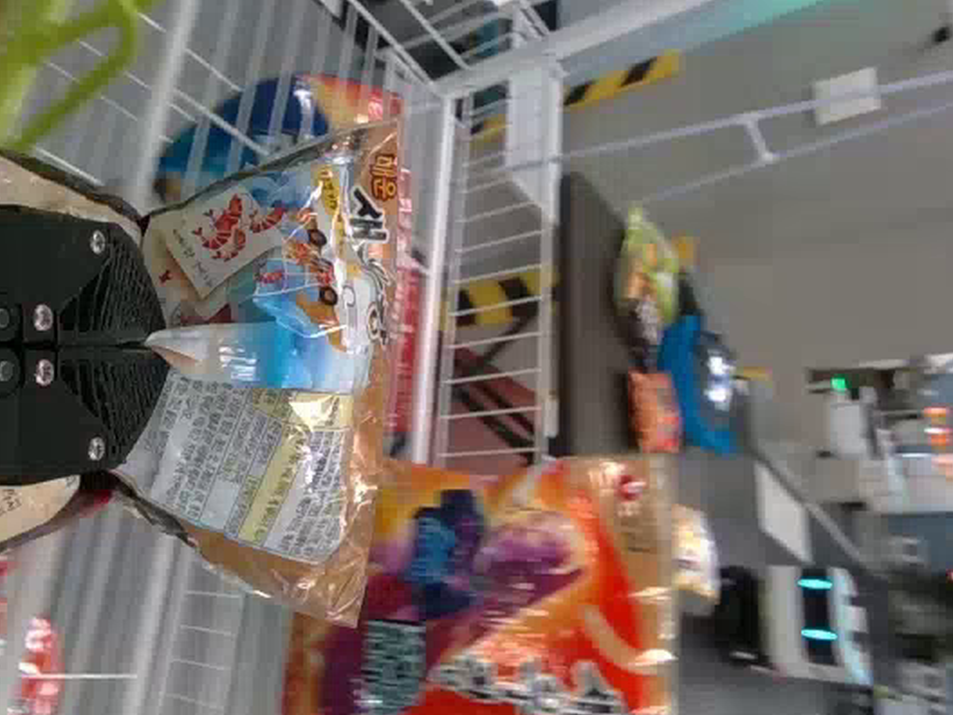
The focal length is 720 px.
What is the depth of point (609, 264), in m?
1.426
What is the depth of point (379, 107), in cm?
56.1
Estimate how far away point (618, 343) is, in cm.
137.9
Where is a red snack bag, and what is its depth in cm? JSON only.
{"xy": [515, 629], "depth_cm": 33.3}
